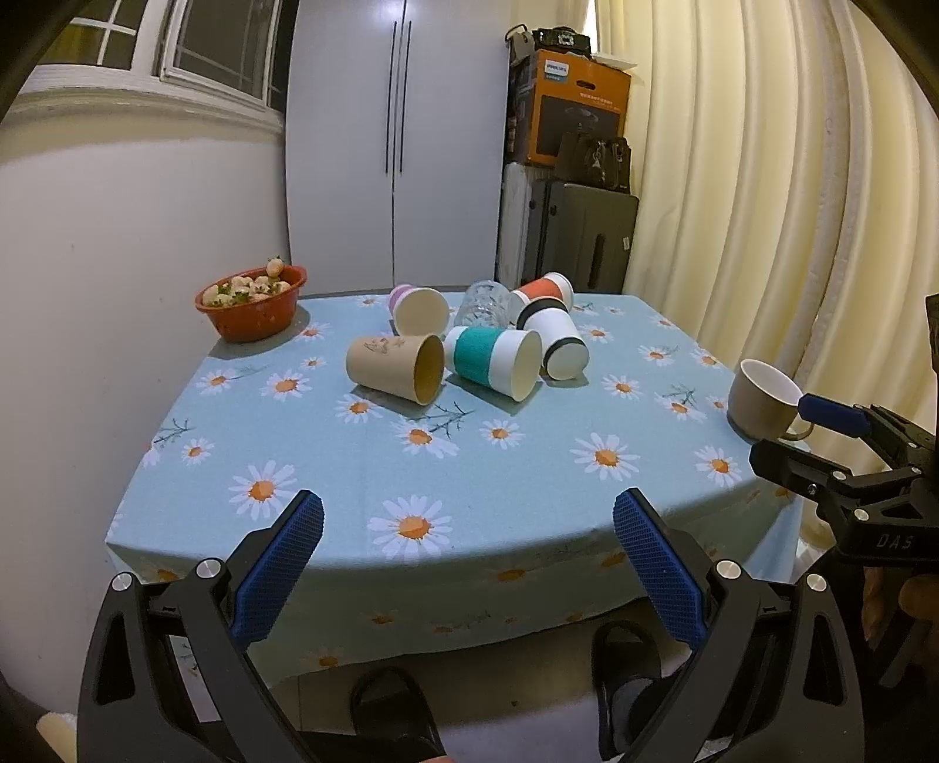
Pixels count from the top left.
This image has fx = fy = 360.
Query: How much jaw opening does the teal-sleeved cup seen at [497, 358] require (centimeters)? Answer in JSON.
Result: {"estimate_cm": 6.1}
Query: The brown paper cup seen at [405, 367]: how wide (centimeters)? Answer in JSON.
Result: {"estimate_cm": 5.6}
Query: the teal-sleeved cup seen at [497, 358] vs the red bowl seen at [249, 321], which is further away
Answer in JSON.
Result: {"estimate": "red bowl"}
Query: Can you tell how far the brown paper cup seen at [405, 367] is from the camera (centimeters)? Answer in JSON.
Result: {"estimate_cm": 32.8}
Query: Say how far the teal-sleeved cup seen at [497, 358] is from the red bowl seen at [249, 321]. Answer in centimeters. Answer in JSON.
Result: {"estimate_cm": 34.4}
